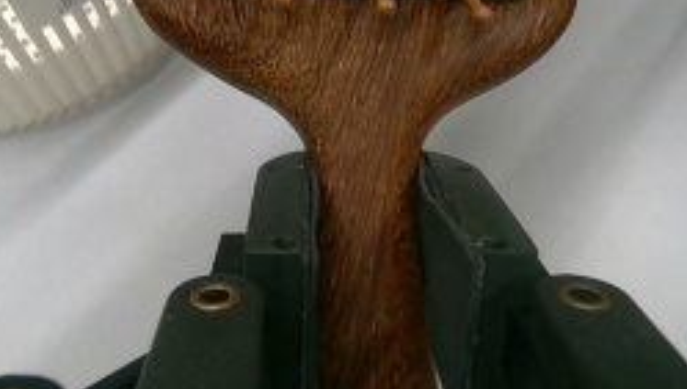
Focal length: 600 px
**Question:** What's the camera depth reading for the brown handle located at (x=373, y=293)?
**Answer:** 8.6 centimeters

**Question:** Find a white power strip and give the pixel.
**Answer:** not in the image

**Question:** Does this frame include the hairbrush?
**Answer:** yes

